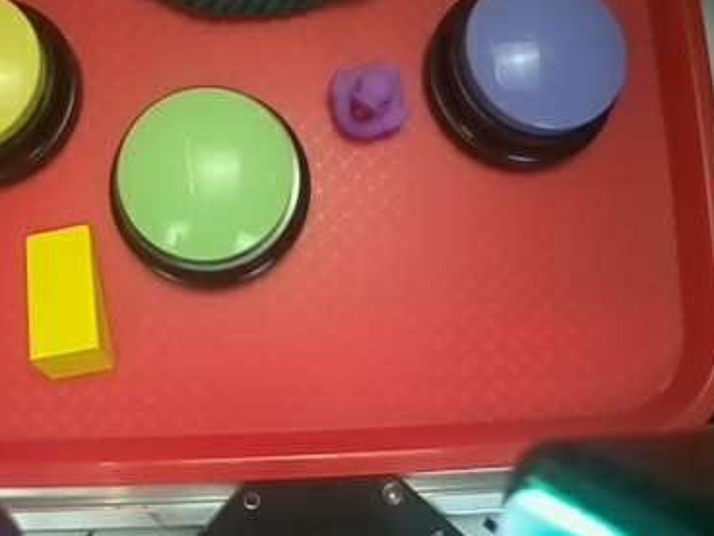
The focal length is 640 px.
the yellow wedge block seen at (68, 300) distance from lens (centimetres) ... 25.3
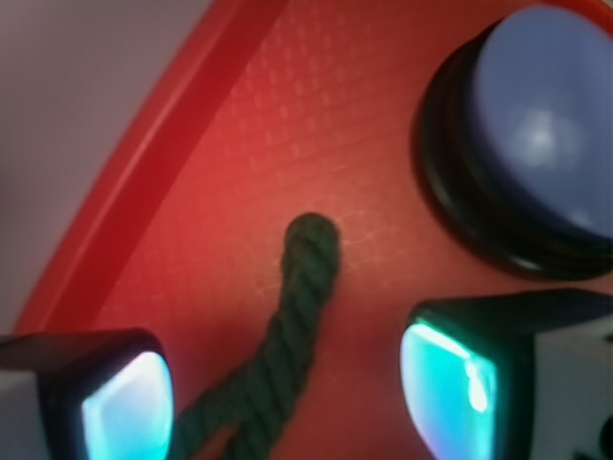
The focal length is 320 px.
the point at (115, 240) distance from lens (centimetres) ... 10.3
